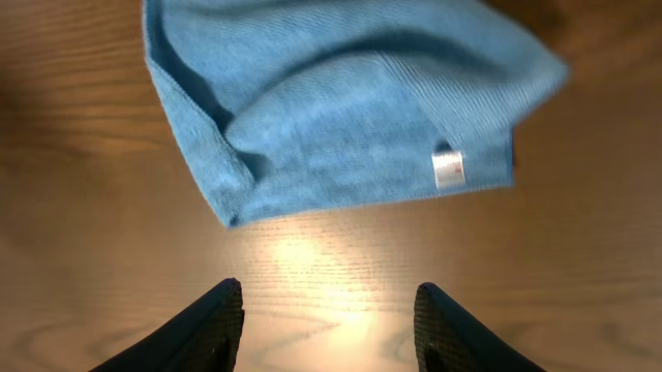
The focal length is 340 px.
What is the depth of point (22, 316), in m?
0.394
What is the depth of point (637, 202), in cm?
23.2
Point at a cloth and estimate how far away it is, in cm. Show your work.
Location: (318, 91)
Opposite edges: (167, 113), (527, 113)
Size in pixels = 527 − 167 = 360 px
Physical size ≈ 26.5 cm
Depth = focal length × physical size / size in pixels = 340 × 26.5 / 360 = 25.0 cm
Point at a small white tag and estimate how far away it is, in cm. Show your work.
Location: (447, 160)
Opposite edges: (446, 152), (451, 185)
Size in pixels = √((451 − 446)² + (185 − 152)²) = 33 px
Physical size ≈ 2.5 cm
Depth = focal length × physical size / size in pixels = 340 × 2.5 / 33 = 25.8 cm
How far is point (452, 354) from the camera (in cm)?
7.0
